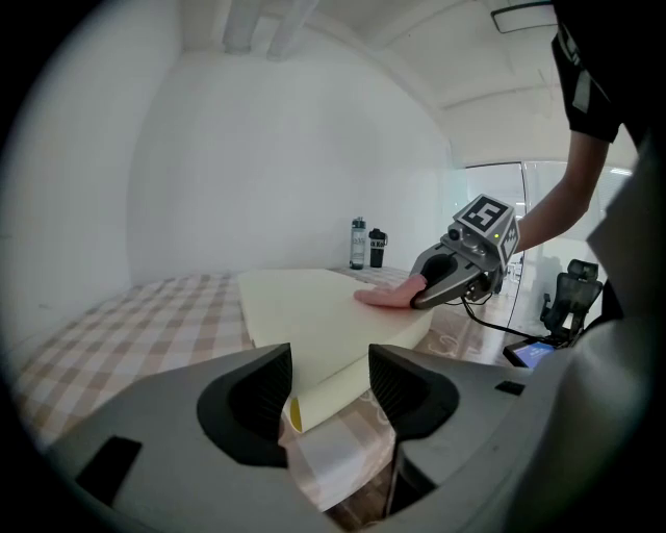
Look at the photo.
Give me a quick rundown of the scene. A gripper's two black-tipped jaws reach toward a pale cream sheet with a rolled edge, lying on a checkered table covering. Someone on the right is resting a hand on the sheet while a second gripper-like device with a printed marker sits at their wrist. Two bottles stand at the back near plain white walls.
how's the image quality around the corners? Dark, with heavy fisheye vignetting
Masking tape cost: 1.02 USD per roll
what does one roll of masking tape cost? One roll of masking tape costs 1.02 USD.
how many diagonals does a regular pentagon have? A regular pentagon has five diagonals.
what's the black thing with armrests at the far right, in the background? It's a black office chair.
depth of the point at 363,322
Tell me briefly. 14.5 centimetres, roughly.
